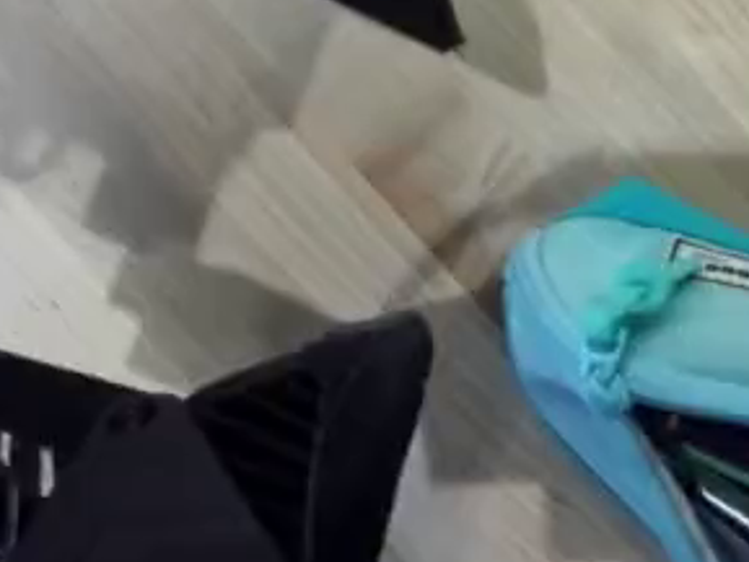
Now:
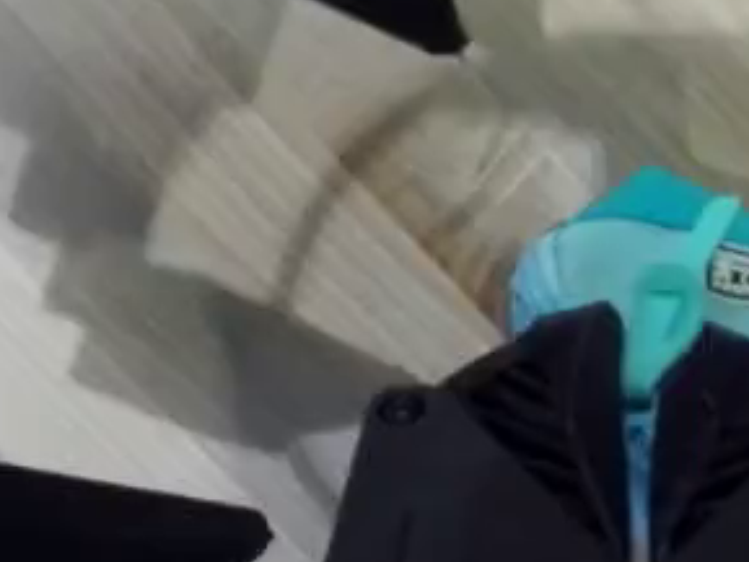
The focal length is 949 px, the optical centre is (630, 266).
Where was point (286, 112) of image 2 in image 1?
[319, 136]
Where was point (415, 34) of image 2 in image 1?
[421, 35]
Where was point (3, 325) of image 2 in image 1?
[71, 319]
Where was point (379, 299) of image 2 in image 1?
[394, 298]
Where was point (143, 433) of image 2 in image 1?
hidden
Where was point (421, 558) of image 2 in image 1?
on the gripper
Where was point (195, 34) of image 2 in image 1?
[245, 71]
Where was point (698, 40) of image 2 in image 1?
[672, 72]
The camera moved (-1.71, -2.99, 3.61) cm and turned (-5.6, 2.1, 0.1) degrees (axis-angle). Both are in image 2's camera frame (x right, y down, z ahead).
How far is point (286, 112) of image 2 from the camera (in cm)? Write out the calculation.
Same point in image 1: (319, 136)
Lens distortion: small
Corrected for the turn = (319, 136) rotated by (5.6, -2.1, -0.1) degrees = (273, 38)
Shift in y = 38 - 112 = -74 px
Pixels from centre = 38 - 266 = -228 px
Depth = (focal length * move down - pixels from centre * move ahead) / shift = (949 * (-2.99) - (-228) * 3.61) / (-74) = (-2837.51 - (-823.08)) / (-74) = -2014.43 / (-74) = 27.2 cm
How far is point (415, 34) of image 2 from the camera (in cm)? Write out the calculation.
Same point in image 1: (421, 35)
Lens distortion: small
Corrected for the turn = (421, 35) rotated by (5.6, -2.1, -0.1) degrees = (377, -68)
Shift in y = -68 - 34 = -102 px
Pixels from centre = -68 - 266 = -334 px
Depth = (focal length * move down - pixels from centre * move ahead) / shift = (949 * (-2.99) - (-334) * 3.61) / (-102) = (-2837.51 - (-1205.74)) / (-102) = -1631.77 / (-102) = 16.0 cm
